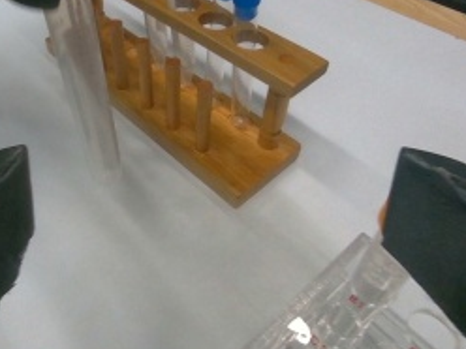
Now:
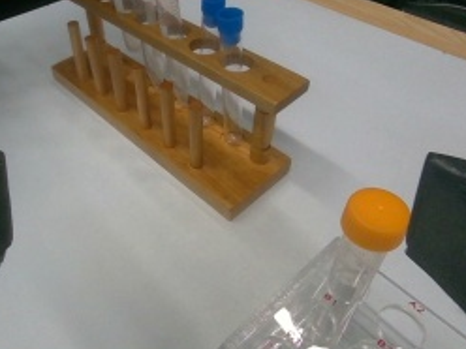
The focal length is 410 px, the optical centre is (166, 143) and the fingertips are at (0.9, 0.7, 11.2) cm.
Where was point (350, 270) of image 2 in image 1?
[377, 271]
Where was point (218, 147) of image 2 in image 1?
[225, 130]
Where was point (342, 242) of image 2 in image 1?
[372, 241]
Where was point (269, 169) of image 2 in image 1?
[278, 155]
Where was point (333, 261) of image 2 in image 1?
[359, 260]
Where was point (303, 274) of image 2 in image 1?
[327, 274]
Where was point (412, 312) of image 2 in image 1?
[442, 317]
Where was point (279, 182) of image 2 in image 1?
[287, 169]
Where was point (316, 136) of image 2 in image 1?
[325, 121]
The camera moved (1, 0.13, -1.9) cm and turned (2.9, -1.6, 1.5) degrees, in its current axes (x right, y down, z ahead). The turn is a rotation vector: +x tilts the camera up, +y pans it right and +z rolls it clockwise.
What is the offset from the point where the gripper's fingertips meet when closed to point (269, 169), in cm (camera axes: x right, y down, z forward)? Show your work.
In image 1: (278, 155)
Lens distortion: small
Corrected for the turn = (278, 155) rotated by (-2.9, 1.6, -1.5) degrees = (291, 173)
Disparity in x = 291 - 269 = 22 px
Pixels from centre = 291 - 166 = 125 px
Depth = (focal length * move right - pixels from centre * move ahead) / disparity = (410 * 1 - 125 * (-1.9)) / 22 = (410 - (-237.5)) / 22 = 647.5 / 22 = 29.4 cm
Right of the camera = (x - centre x) * depth / focal length = (269 - 166) * 29.4 / 410 = 7.4 cm
Down from the camera = (y - centre y) * depth / focal length = (169 - 143) * 29.4 / 410 = 1.9 cm
Offset = (right, down, depth) - fingertips = (7.4, 1.9, 29.4) - (0.9, 0.7, 11.2) = (6.5, 1.2, 18.2) cm
Between the fingers? no
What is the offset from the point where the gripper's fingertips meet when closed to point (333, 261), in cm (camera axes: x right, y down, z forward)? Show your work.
In image 1: (359, 260)
Lens distortion: small
Corrected for the turn = (359, 260) rotated by (-2.9, 1.6, -1.5) degrees = (380, 279)
Disparity in x = 380 - 333 = 47 px
Pixels from centre = 380 - 166 = 214 px
Depth = (focal length * move right - pixels from centre * move ahead) / disparity = (410 * 1 - 214 * (-1.9)) / 47 = (410 - (-406.6)) / 47 = 816.6 / 47 = 17.4 cm
Right of the camera = (x - centre x) * depth / focal length = (333 - 166) * 17.4 / 410 = 7.1 cm
Down from the camera = (y - centre y) * depth / focal length = (261 - 143) * 17.4 / 410 = 5.0 cm
Offset = (right, down, depth) - fingertips = (7.1, 5.0, 17.4) - (0.9, 0.7, 11.2) = (6.2, 4.3, 6.2) cm
Between the fingers? no
